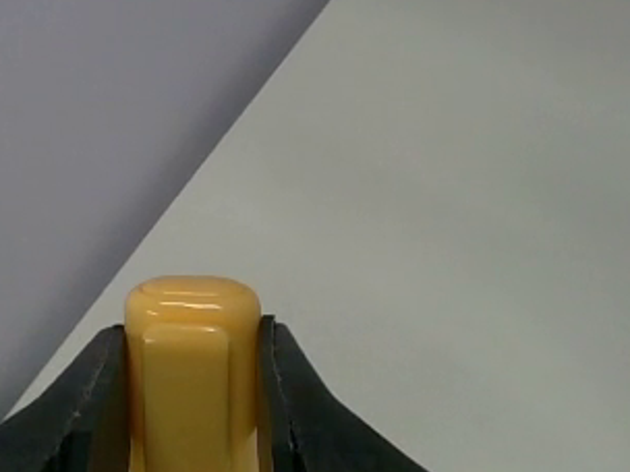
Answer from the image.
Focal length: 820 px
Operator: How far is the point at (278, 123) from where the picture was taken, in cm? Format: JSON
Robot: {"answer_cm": 63.7}
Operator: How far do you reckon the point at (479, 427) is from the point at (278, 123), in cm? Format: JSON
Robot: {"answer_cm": 29.6}
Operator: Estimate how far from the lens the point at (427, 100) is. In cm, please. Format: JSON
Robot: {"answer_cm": 57.2}
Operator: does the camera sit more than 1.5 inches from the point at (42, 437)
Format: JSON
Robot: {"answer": true}
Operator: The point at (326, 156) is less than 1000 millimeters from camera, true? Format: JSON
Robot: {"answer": true}
